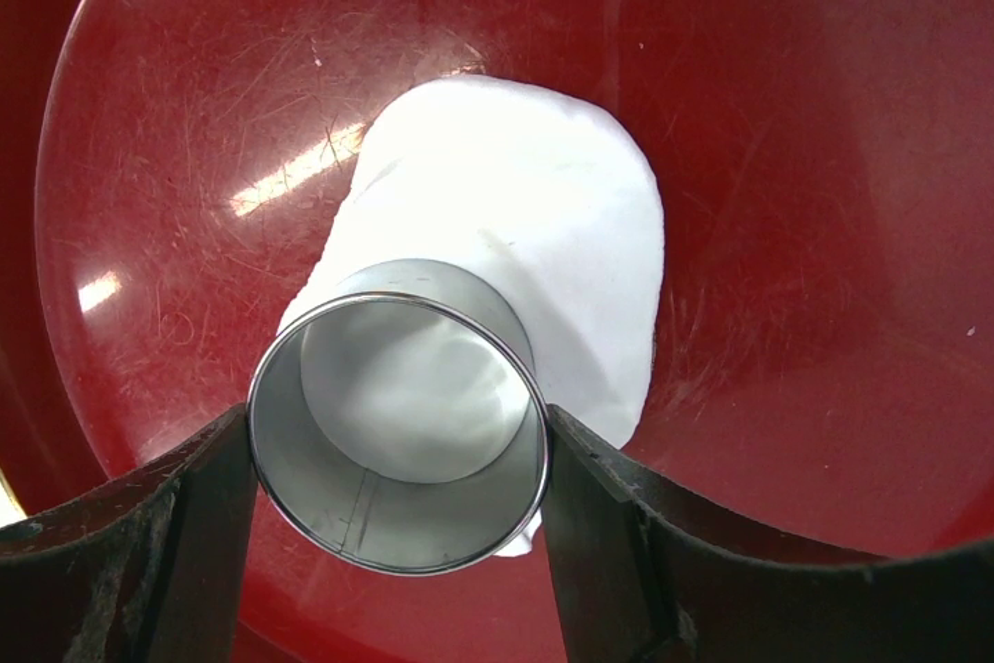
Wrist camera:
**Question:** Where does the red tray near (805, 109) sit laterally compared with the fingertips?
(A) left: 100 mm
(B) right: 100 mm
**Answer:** B

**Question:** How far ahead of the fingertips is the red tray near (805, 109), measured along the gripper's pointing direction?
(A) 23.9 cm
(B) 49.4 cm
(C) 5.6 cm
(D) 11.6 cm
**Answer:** C

